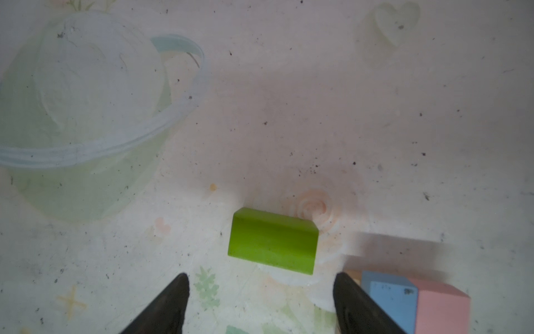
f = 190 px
Query: From the fingertips, how would one move along the gripper's axes to arrive at the pink brick near [442, 306]?
Result: Right: 115mm, down: 33mm, forward: 7mm
Query: The green brick near [273, 240] — how far ahead of the fingertips along the approach axis?
Result: 36mm
Query: Is the fingertip distance to the light blue brick near [390, 301] shorter than 130mm? Write 1 for yes and 0 for no.
Result: 1
Query: Which way is the green brick near [273, 240] from the fingertips, left or right, and how far?
Result: Right: 9mm
